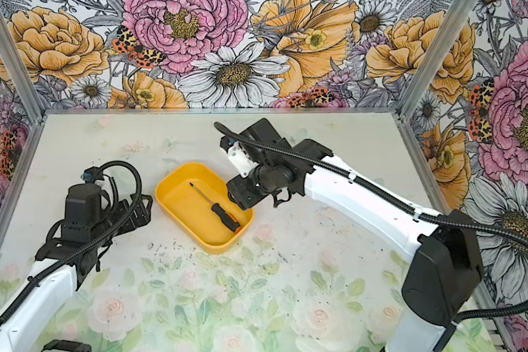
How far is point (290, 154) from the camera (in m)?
0.573
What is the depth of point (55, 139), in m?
1.165
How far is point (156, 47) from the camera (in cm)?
109.5
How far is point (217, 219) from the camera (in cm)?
98.6
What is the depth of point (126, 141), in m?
1.163
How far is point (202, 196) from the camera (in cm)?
103.8
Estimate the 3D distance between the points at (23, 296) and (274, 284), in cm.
55.8
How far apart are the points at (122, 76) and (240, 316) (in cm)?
75.1
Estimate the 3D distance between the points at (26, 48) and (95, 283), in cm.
67.9
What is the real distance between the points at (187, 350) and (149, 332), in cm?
9.0
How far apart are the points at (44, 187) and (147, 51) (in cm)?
47.5
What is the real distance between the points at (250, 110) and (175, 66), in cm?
30.0
